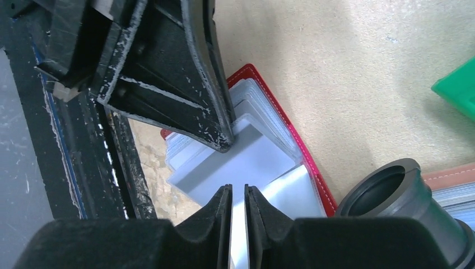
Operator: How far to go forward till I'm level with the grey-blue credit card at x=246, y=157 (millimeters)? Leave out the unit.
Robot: 37
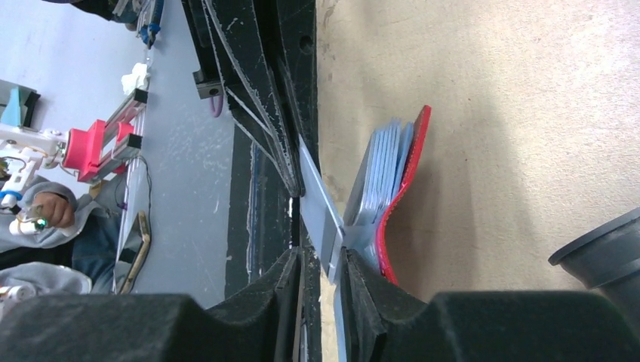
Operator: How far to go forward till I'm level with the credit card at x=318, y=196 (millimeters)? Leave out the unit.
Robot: 45
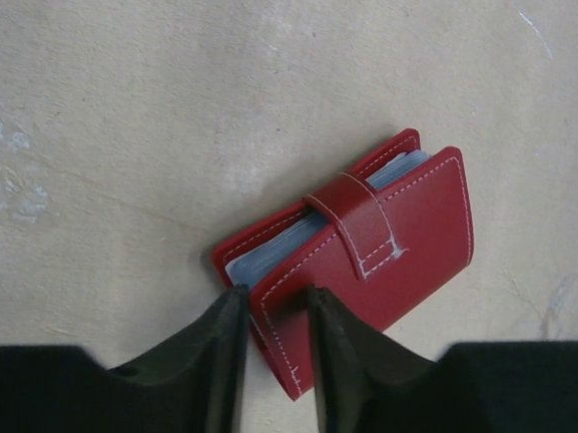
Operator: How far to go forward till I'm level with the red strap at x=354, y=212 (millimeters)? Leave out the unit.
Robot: 27
